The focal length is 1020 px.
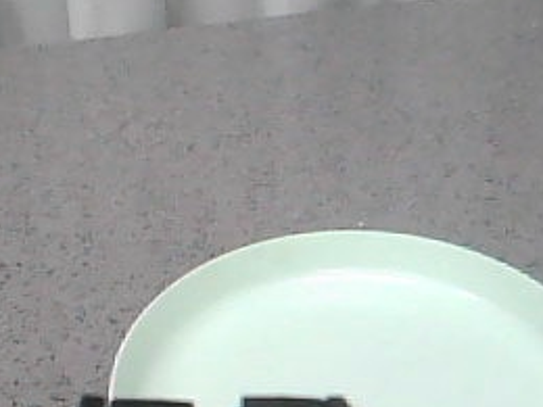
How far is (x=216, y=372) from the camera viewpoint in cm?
39.9

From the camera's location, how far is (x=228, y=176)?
0.532 m

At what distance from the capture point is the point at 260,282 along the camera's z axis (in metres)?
0.438

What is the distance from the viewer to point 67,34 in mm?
690

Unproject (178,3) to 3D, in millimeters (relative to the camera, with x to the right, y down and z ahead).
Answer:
(-64, -138, 710)

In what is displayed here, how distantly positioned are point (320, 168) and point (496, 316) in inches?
5.82

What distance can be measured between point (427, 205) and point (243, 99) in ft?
0.493

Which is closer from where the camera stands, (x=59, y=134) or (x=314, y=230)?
(x=314, y=230)

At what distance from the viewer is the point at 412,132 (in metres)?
0.564

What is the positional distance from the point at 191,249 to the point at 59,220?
0.236ft

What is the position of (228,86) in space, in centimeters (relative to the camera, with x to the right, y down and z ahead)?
(-2.6, -7.1, 62.0)

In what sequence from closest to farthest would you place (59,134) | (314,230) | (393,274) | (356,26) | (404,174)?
(393,274) → (314,230) → (404,174) → (59,134) → (356,26)

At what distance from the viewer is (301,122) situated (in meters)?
0.579

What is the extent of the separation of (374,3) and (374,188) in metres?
0.273

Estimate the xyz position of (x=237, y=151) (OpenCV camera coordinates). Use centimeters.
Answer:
(-1.9, -2.8, 55.2)

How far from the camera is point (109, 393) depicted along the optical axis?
0.389 meters

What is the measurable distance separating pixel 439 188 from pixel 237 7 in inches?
10.35

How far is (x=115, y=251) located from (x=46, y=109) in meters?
0.158

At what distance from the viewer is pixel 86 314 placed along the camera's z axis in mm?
438

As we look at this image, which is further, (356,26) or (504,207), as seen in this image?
(356,26)

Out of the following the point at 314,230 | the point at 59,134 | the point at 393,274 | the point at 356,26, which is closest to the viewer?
the point at 393,274

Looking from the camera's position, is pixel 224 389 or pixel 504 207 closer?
pixel 224 389

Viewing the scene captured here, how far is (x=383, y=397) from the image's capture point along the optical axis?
386mm
